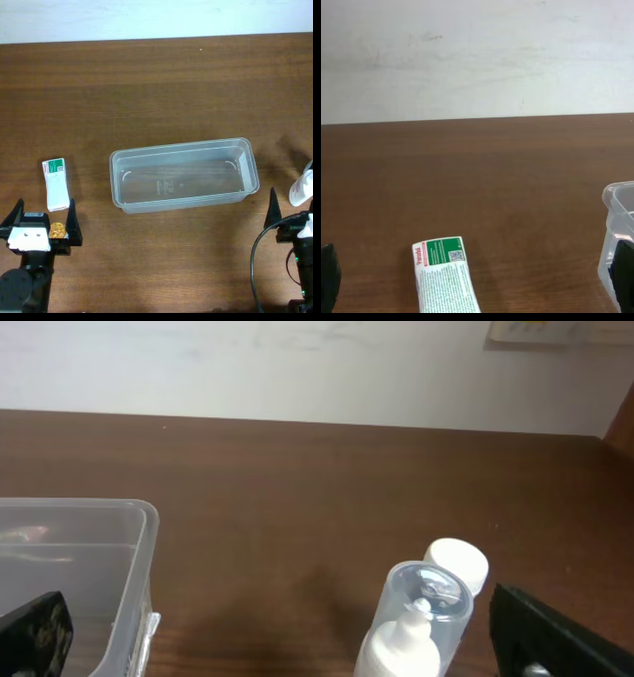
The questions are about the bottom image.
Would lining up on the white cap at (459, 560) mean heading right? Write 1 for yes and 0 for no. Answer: 1
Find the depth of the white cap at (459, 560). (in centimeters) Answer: 20.4 cm, roughly.
